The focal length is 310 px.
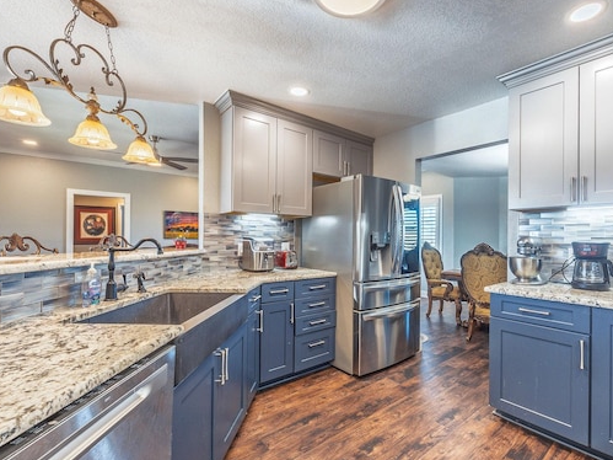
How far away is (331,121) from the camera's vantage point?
3.31 meters

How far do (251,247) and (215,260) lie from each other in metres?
0.35

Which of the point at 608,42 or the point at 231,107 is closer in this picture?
the point at 608,42

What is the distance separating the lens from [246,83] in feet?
8.49

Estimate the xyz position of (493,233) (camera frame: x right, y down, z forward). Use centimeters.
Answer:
(366, 6, 576)

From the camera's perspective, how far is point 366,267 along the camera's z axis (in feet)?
8.71

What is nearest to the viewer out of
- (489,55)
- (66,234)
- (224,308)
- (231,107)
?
(224,308)

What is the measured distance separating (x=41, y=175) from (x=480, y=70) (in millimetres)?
6374

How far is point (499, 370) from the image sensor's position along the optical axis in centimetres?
190

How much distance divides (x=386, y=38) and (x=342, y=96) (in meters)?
0.84

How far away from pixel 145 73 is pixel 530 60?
2.78 metres

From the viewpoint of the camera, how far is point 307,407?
2.19m

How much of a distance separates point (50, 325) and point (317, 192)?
2.29m

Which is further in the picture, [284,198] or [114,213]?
[114,213]

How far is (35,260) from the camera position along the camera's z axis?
60.4 inches

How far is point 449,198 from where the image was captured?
5.99 meters

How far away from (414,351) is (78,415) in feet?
9.49

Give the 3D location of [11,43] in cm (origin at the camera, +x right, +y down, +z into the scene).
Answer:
(-185, -118, 220)

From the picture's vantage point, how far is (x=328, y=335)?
9.11ft

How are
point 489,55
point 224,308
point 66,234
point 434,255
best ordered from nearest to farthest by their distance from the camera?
point 224,308
point 489,55
point 434,255
point 66,234

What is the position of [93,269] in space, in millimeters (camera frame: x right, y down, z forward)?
(-1002, 193, 1597)

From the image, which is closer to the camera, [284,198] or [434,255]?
[284,198]

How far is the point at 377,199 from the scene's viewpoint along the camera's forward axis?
106 inches
